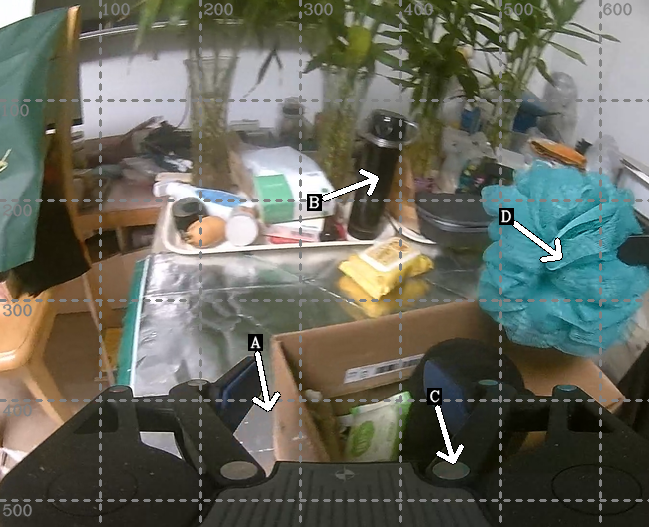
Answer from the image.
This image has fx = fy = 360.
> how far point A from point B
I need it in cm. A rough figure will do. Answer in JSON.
{"answer_cm": 42}
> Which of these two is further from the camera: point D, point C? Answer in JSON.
{"answer": "point D"}
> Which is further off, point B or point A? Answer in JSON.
{"answer": "point B"}
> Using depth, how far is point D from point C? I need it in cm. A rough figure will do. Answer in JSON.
{"answer_cm": 15}
